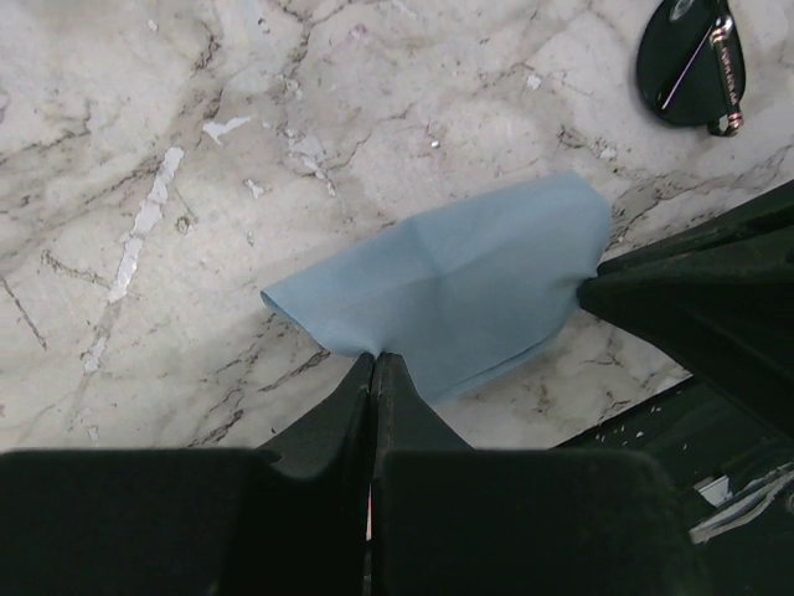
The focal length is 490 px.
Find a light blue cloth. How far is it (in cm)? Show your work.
Location: (459, 279)
Endpoints: (337, 353), (609, 221)
Span in the image = √((609 − 337)² + (353 − 221)²) = 302 px
Physical span ≈ 10.6 cm
Distance from the camera = focal length × physical span ÷ span in the image = 490 × 10.6 ÷ 302 = 17.2 cm
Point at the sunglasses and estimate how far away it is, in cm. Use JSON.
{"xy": [691, 62], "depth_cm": 21.0}
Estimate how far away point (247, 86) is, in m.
0.187
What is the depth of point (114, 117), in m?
0.179
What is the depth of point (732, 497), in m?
0.232
